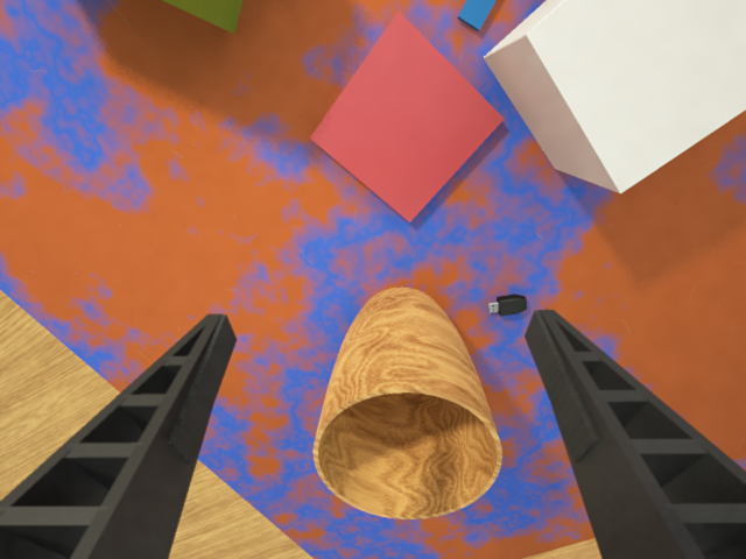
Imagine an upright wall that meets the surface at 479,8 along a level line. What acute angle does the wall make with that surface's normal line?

Around 0°

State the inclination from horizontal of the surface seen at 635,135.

Around 0°

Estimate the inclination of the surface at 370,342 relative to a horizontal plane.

Around 88°

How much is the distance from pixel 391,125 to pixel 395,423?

Around 19.1 cm

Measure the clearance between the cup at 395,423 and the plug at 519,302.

Around 3.1 cm

